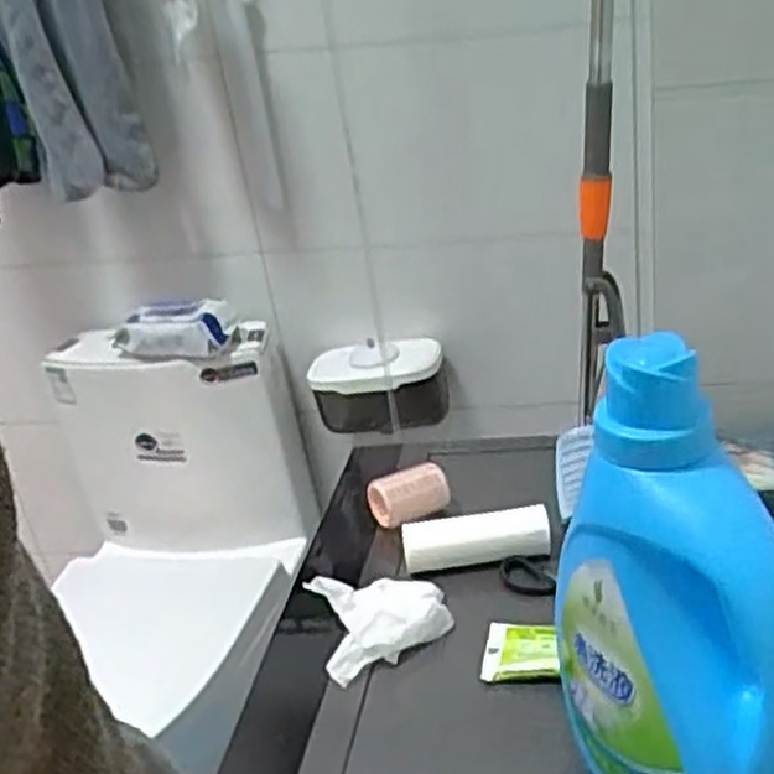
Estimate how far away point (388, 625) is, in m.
0.73
